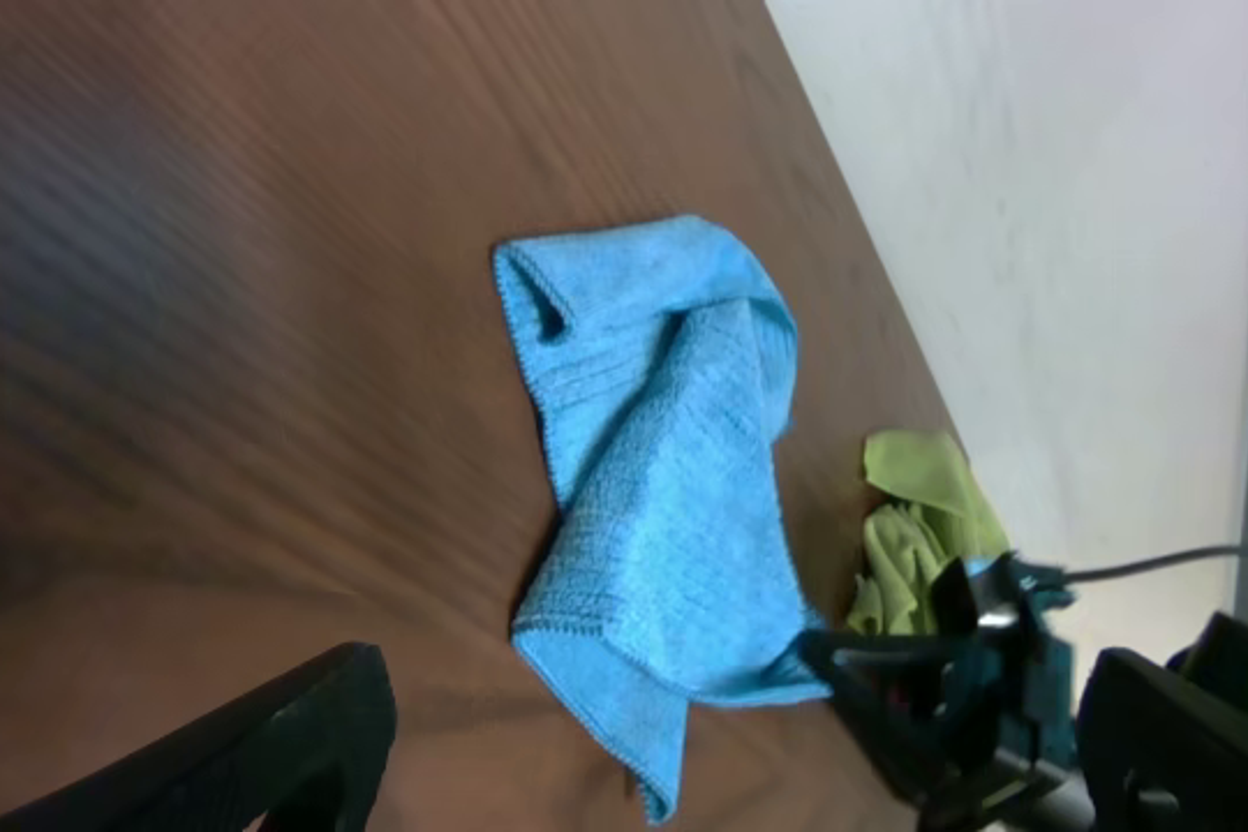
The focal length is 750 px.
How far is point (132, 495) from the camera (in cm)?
16.2
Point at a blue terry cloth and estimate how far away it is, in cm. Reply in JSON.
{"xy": [664, 613], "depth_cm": 28.8}
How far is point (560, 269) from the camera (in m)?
0.291
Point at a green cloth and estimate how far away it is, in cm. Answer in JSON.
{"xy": [925, 530], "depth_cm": 64.9}
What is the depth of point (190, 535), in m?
0.171
